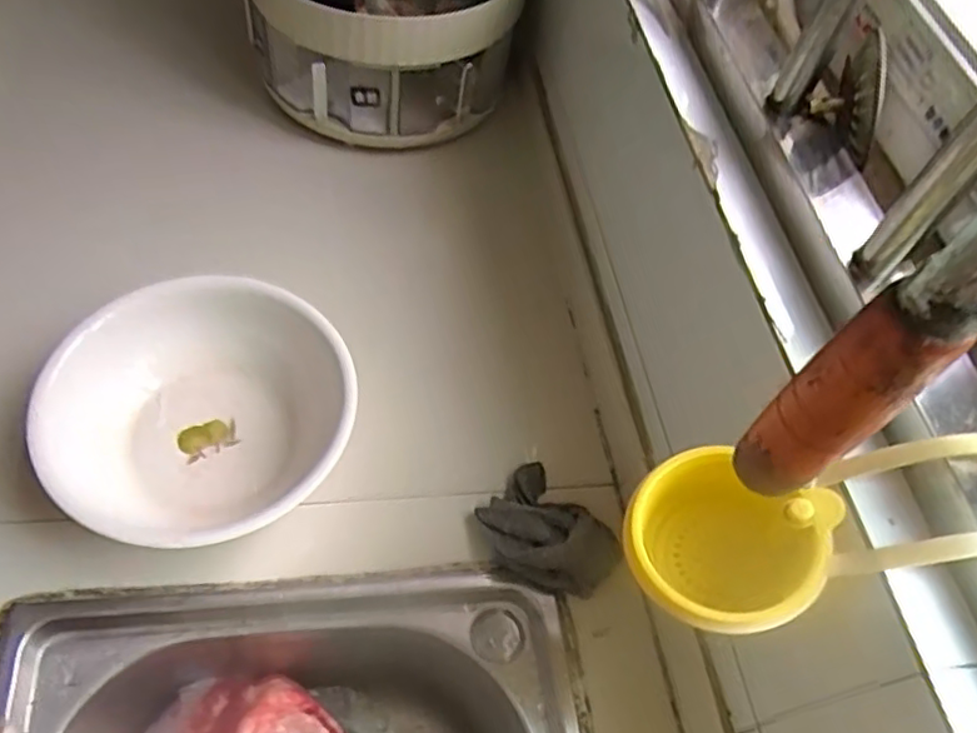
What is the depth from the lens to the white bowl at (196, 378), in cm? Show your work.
Edges: (26, 411), (356, 411)
Real span across the line of sight ≈ 24.5 cm
Span in pixels = 356 − 26 = 330 px
Focal length ≈ 730 px
Distance = focal length × real span ÷ span in pixels = 730 × 24.5 ÷ 330 = 54.2 cm
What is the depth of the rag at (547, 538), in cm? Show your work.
Edges: (492, 497), (594, 592)
Real span across the line of sight ≈ 10.3 cm
Span in pixels = √((594 − 492)² + (592 − 497)²) = 139 px
Distance = focal length × real span ÷ span in pixels = 730 × 10.3 ÷ 139 = 54.1 cm
